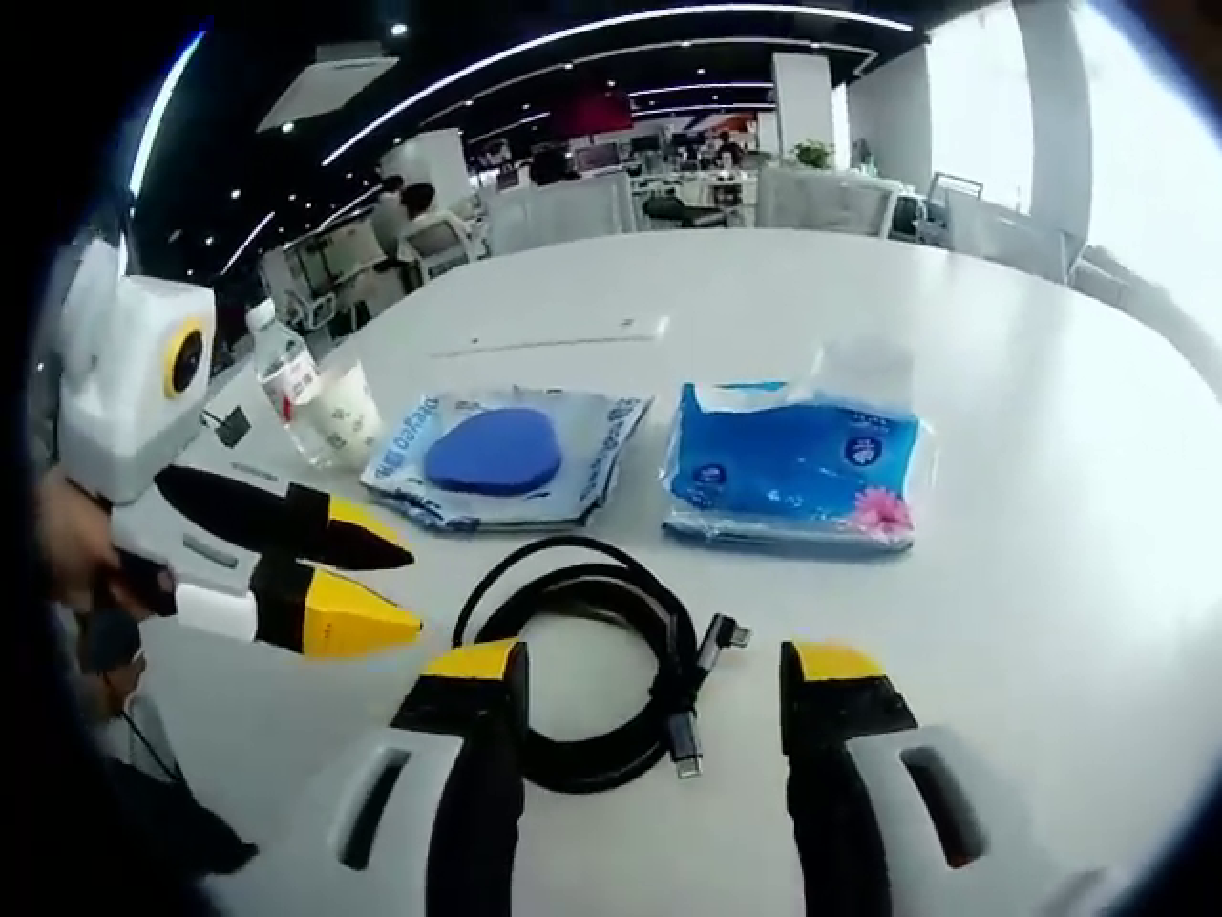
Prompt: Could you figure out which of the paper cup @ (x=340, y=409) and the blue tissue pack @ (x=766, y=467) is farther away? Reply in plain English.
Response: Out of the paper cup @ (x=340, y=409) and the blue tissue pack @ (x=766, y=467), the one further from the camera is the paper cup.

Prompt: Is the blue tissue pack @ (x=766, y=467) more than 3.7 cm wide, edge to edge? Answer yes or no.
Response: Yes.

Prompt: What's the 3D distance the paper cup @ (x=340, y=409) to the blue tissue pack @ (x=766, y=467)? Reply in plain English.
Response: The segment joining the paper cup @ (x=340, y=409) and the blue tissue pack @ (x=766, y=467) has a length of 12.8 in.

